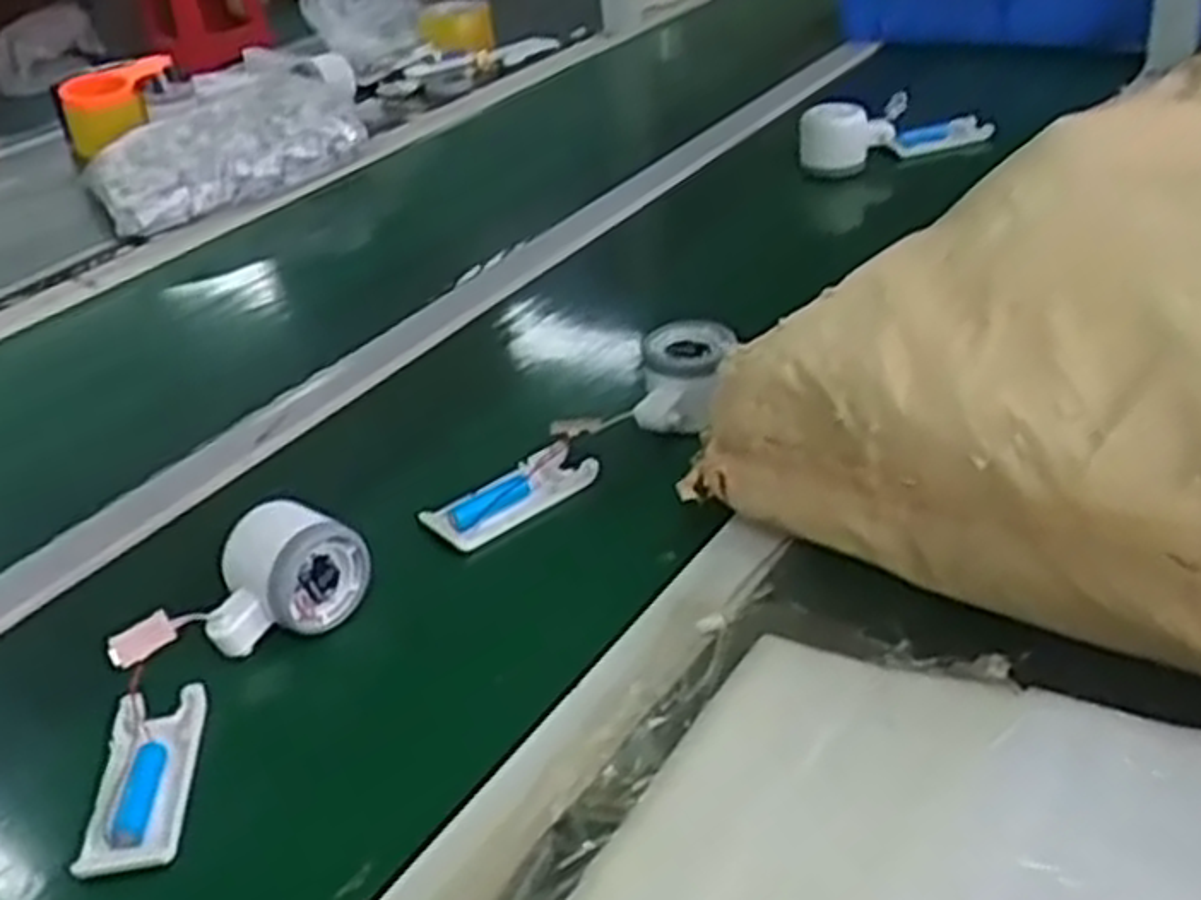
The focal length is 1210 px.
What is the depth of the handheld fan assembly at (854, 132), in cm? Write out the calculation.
Opposite edges: (798, 152), (993, 123)
True size ~ 18.2 cm
Size in pixels = sqrt((993 - 798)**2 + (152 - 123)**2) = 197 px
Depth = focal length * true size / size in pixels = 1210 * 18.2 / 197 = 111.8 cm
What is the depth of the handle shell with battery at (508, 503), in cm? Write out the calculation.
Opposite edges: (440, 537), (593, 457)
True size ~ 10.1 cm
Size in pixels = sqrt((593 - 440)**2 + (537 - 457)**2) = 173 px
Depth = focal length * true size / size in pixels = 1210 * 10.1 / 173 = 70.6 cm
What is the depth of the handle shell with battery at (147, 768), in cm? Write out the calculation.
Opposite edges: (182, 688), (127, 872)
True size ~ 8.7 cm
Size in pixels = sqrt((182 - 127)**2 + (872 - 688)**2) = 192 px
Depth = focal length * true size / size in pixels = 1210 * 8.7 / 192 = 54.8 cm
